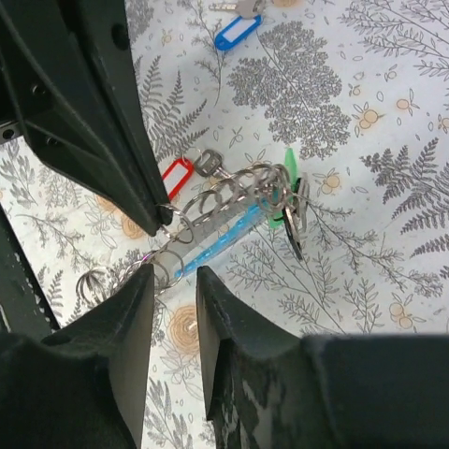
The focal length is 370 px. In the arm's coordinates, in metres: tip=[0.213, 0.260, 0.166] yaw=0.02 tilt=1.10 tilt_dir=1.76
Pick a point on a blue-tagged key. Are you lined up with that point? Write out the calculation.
Blue-tagged key: at (238, 30)
Where the gripper would land, going straight down: (237, 288)
Offset right in the picture ≈ 0.010 m
Offset up in the picture ≈ 0.232 m
Picture right, in the arm's axes = (cos(yaw), sin(yaw)) = (cos(0.02), sin(0.02)) = (1.000, 0.020)
Picture up, in the arm's axes = (-sin(yaw), cos(yaw)) = (-0.020, 1.000)
Move = offset right × picture right + offset up × picture up = 0.010 × (1.000, 0.020) + 0.232 × (-0.020, 1.000) = (0.005, 0.232) m
Target = tip + move = (0.213, 0.260) + (0.005, 0.232) = (0.218, 0.492) m
Length of the move = √(0.005² + 0.232²) = 0.232 m
Lined up (within 0.02 m)? 0.232 ≥ 0.02, so no
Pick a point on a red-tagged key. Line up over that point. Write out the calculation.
Red-tagged key: at (180, 170)
Where the gripper would land, going straight down: (237, 288)
Offset right in the picture ≈ -0.047 m
Offset up in the picture ≈ 0.104 m
Picture right, in the arm's axes = (cos(yaw), sin(yaw)) = (cos(0.02), sin(0.02)) = (1.000, 0.020)
Picture up, in the arm's axes = (-sin(yaw), cos(yaw)) = (-0.020, 1.000)
Move = offset right × picture right + offset up × picture up = -0.047 × (1.000, 0.020) + 0.104 × (-0.020, 1.000) = (-0.049, 0.103) m
Target = tip + move = (0.213, 0.260) + (-0.049, 0.103) = (0.164, 0.363) m
Length of the move = √((-0.049)² + 0.103²) = 0.114 m
Lined up before moving (within 0.02 m)? 0.114 ≥ 0.02, so no
